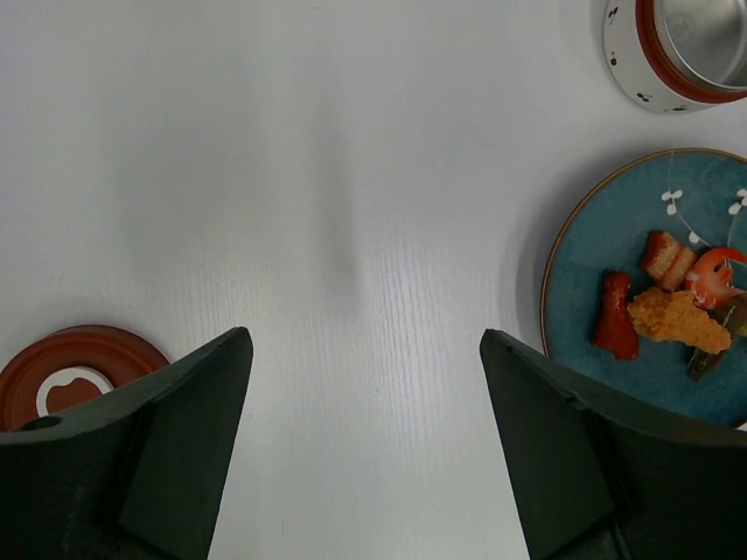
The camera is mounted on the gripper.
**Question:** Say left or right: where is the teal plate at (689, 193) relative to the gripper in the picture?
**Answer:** Right.

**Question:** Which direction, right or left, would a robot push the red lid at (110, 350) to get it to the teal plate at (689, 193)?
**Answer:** Right.

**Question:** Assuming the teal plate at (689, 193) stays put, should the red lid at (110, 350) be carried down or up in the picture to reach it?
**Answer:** Up.

